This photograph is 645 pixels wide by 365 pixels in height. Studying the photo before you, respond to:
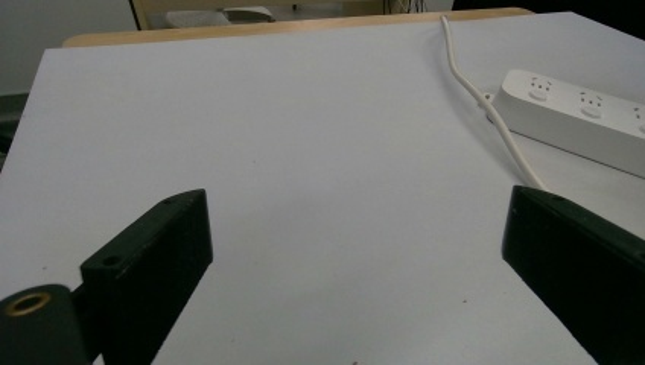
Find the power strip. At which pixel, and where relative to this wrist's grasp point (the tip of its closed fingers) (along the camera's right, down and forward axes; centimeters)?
(578,114), offset (19.9, -6.3, 15.3)

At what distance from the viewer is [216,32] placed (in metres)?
0.440

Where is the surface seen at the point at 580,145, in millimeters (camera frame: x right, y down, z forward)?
(214, -31, 272)

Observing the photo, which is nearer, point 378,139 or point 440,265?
point 440,265

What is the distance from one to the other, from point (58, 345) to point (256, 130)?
9.27 inches

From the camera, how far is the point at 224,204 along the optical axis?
0.213m

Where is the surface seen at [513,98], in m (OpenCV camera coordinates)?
(0.163, -0.072, 0.280)

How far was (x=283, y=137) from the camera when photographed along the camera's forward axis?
0.266 m

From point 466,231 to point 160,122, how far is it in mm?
246

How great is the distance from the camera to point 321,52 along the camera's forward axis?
38.5cm

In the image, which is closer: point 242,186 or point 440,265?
point 440,265

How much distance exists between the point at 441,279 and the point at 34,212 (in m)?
0.245

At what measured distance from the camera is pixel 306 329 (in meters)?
0.160

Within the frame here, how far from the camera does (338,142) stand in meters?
0.267

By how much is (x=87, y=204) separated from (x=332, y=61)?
0.894ft

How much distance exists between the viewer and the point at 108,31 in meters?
1.141

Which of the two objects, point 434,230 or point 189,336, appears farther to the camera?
point 434,230

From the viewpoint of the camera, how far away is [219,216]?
0.674ft
